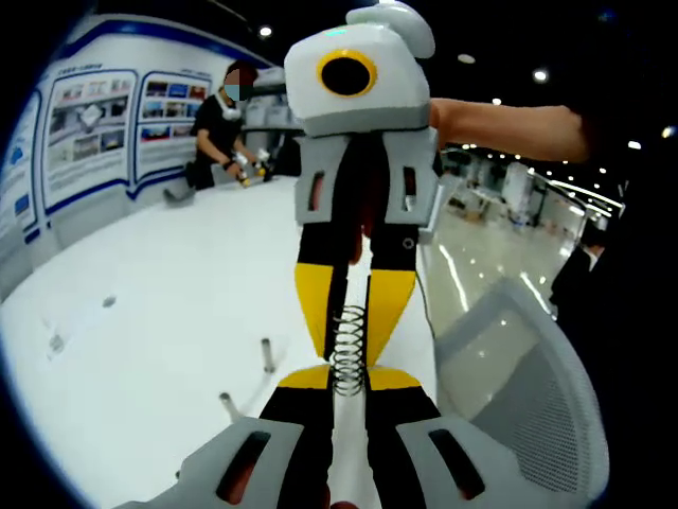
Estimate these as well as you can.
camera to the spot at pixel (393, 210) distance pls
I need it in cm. ~10.3 centimeters
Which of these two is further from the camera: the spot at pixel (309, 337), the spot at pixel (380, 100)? the spot at pixel (309, 337)
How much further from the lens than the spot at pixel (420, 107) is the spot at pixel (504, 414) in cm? ~8.7 centimeters
